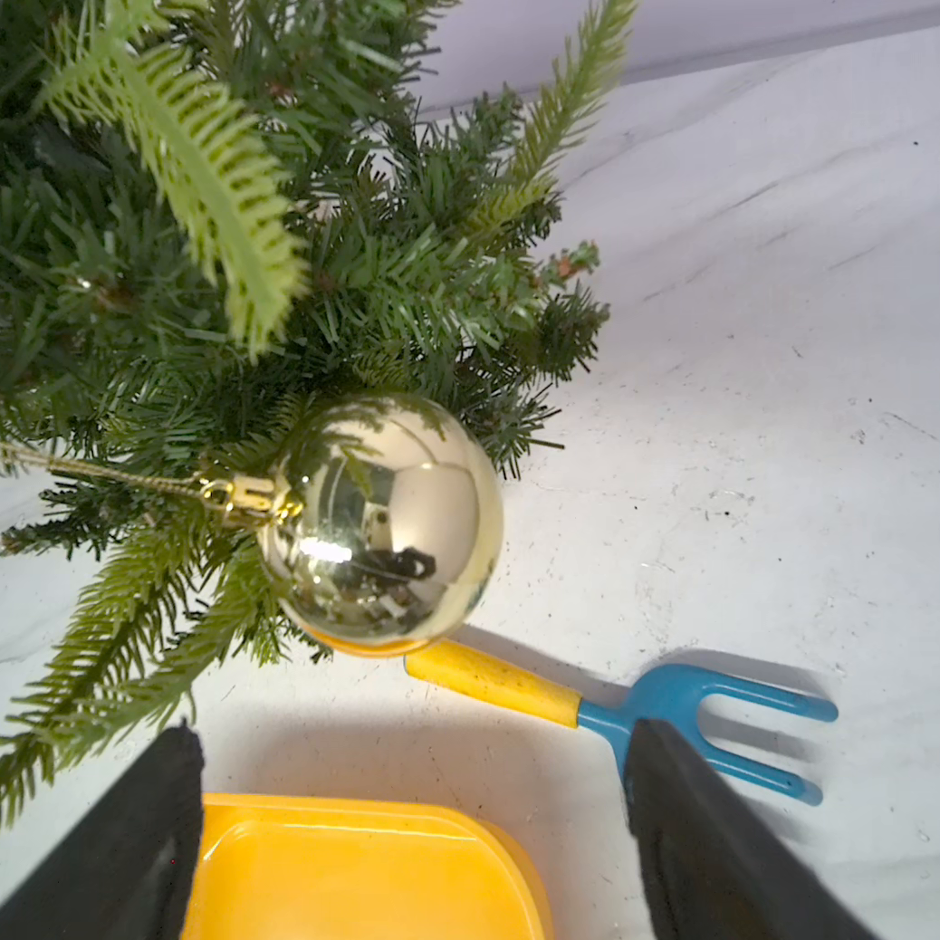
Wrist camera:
**The distance from the gripper fingertips to the glossy yellow plastic tray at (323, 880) is what? Answer in millimeters.**
331

